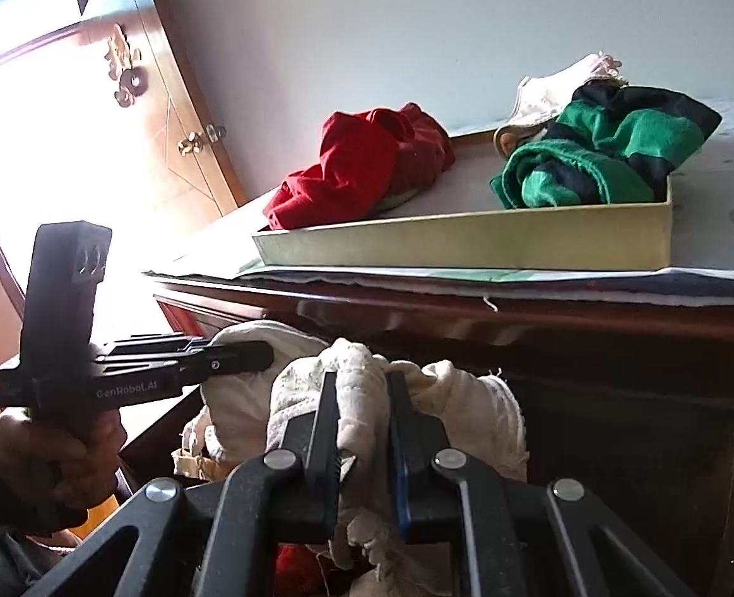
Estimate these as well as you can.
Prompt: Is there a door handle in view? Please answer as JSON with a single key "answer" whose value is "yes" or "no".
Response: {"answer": "yes"}

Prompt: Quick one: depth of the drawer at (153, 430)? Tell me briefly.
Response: The depth is 29.5 centimeters.

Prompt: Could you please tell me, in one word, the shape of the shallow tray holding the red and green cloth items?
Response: Rectangular

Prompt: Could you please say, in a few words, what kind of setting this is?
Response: A room inside a home

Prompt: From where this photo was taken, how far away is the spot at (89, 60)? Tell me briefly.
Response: Estimated at 117.8 centimeters.

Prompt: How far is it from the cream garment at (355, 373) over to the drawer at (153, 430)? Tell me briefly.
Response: About 27.9 centimeters.

